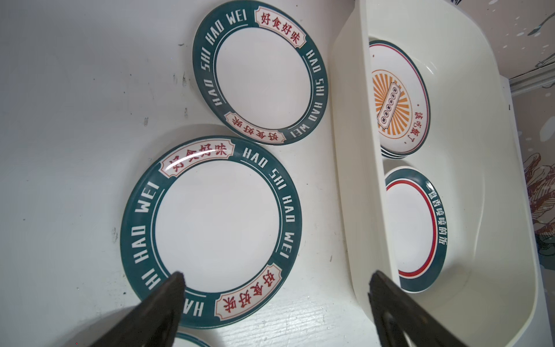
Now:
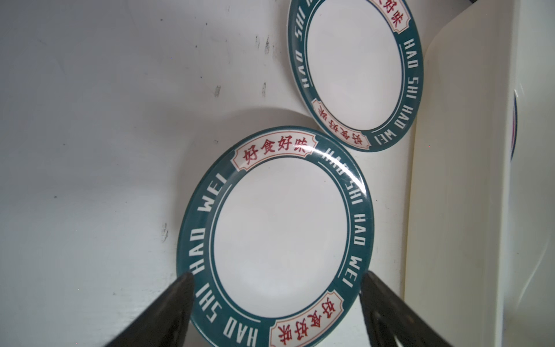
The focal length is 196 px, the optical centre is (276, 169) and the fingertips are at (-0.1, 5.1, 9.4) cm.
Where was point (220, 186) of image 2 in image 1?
[153, 191]
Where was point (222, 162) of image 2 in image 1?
[151, 172]
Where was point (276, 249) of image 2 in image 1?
[214, 236]
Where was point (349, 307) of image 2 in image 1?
[286, 275]
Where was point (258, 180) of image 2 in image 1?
[189, 182]
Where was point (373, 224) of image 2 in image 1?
[298, 202]
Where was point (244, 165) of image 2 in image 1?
[173, 172]
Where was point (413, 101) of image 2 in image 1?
[322, 98]
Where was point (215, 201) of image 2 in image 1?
[151, 204]
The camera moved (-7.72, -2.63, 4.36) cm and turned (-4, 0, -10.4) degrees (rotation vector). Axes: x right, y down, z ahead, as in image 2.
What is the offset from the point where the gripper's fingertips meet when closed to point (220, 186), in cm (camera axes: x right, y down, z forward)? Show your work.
In image 1: (153, 191)
Lens distortion: small
Without the rotation = (153, 191) rotated by (4, 0, 10.4) degrees = (152, 155)
Shift in x = 152 - 220 = -68 px
Pixels from centre = 152 - 276 = -124 px
Depth = (focal length * move right - pixels from centre * move ahead) / shift = (196 * (-7.72) - (-124) * 4.36) / (-68) = (-1513.12 - (-540.64)) / (-68) = -972.48 / (-68) = 14.3 cm
Right of the camera = (x - centre x) * depth / focal length = (220 - 276) * 14.3 / 196 = -4.1 cm
Down from the camera = (y - centre y) * depth / focal length = (186 - 169) * 14.3 / 196 = 1.2 cm
Offset = (right, down, depth) - fingertips = (-4.1, 1.2, 14.3) - (-0.1, 5.1, 9.4) = (-4.0, -3.9, 4.9) cm
Is that point where the fingertips would close? no
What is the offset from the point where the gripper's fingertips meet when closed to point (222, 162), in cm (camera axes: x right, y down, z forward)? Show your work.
In image 1: (151, 172)
Lens distortion: small
Without the rotation = (151, 172) rotated by (4, 0, 10.4) degrees = (153, 136)
Shift in x = 153 - 222 = -69 px
Pixels from centre = 153 - 276 = -123 px
Depth = (focal length * move right - pixels from centre * move ahead) / shift = (196 * (-7.72) - (-123) * 4.36) / (-69) = (-1513.12 - (-536.28)) / (-69) = -976.84 / (-69) = 14.2 cm
Right of the camera = (x - centre x) * depth / focal length = (222 - 276) * 14.2 / 196 = -3.9 cm
Down from the camera = (y - centre y) * depth / focal length = (162 - 169) * 14.2 / 196 = -0.5 cm
Offset = (right, down, depth) - fingertips = (-3.9, -0.5, 14.2) - (-0.1, 5.1, 9.4) = (-3.8, -5.6, 4.8) cm
Is that point where the fingertips would close? no
